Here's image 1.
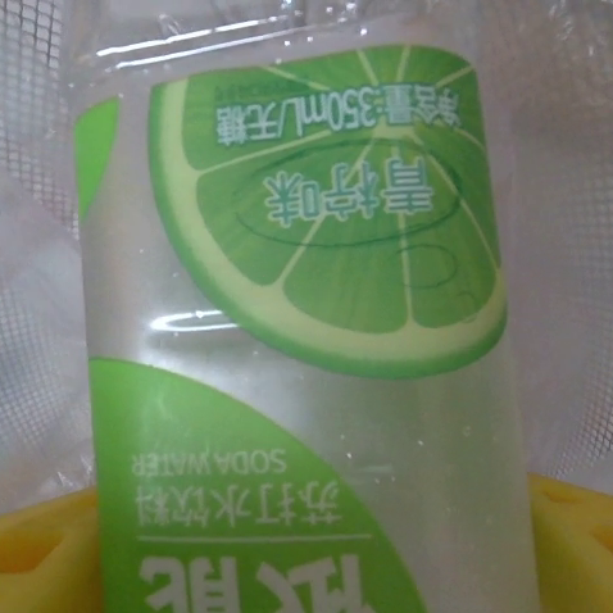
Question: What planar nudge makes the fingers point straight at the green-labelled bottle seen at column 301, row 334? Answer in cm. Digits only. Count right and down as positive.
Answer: [-0.3, -4.3]

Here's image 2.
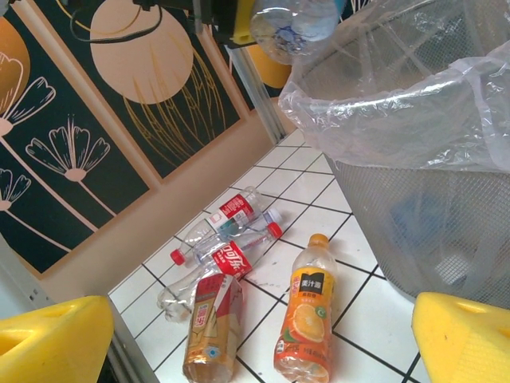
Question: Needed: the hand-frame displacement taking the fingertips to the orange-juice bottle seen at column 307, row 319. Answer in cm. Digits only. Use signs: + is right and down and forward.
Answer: [5.7, 21.5, 19.0]

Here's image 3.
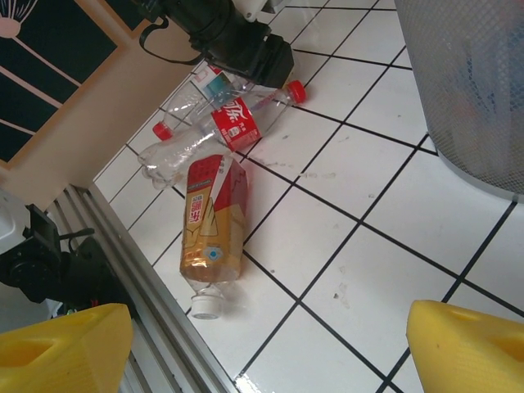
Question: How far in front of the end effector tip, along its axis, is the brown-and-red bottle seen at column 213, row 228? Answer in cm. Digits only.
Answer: 21.6

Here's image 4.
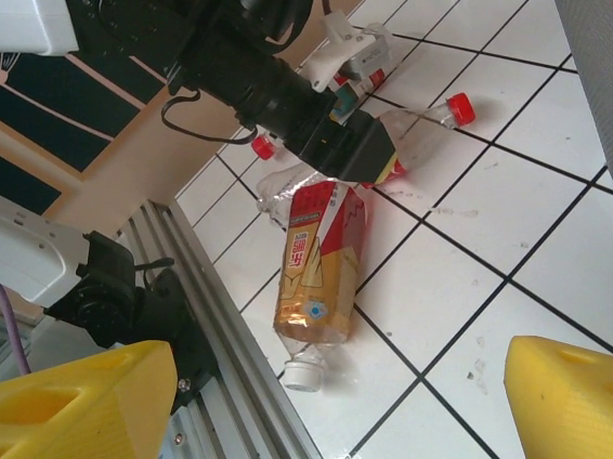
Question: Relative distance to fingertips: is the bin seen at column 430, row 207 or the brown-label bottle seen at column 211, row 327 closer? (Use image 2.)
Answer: bin

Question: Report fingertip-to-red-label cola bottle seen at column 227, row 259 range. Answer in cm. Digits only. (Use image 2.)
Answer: 43.8

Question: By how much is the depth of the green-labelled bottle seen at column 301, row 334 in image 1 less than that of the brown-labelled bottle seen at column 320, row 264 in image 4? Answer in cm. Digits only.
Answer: 29.8

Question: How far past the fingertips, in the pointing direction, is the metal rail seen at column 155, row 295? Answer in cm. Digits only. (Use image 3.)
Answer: 24.3

